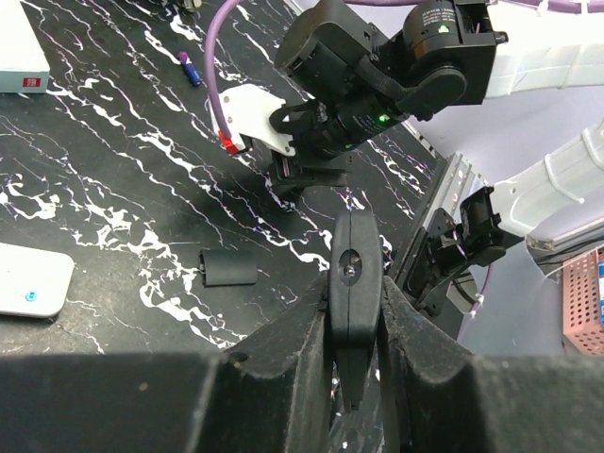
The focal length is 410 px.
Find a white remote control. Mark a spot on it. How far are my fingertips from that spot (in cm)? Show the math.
Where the fingertips would meet: pixel (355, 279), depth ≈ 14.9 cm
White remote control: pixel (20, 276), depth ≈ 29.2 cm
Ahead = object depth - fingertip depth = 29.2 - 14.9 = 14.3 cm
Right of the fingertips ≈ -24.5 cm
Down from the fingertips ≈ 1.5 cm
Total distance = √(ahead² + right² + down²) = √(14.3² + (-24.5)² + 1.5²) = 28.4 cm
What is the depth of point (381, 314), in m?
0.102
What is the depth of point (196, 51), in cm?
52.0
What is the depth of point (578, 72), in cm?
32.7
